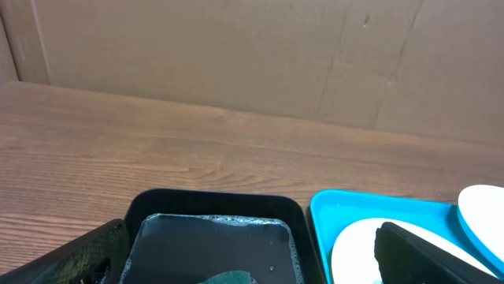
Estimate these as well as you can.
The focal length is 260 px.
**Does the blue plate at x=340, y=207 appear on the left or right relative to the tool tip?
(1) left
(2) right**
2

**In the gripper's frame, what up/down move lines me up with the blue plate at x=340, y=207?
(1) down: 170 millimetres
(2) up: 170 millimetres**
1

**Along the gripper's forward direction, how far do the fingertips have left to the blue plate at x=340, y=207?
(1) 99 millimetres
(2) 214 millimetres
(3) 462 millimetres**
2

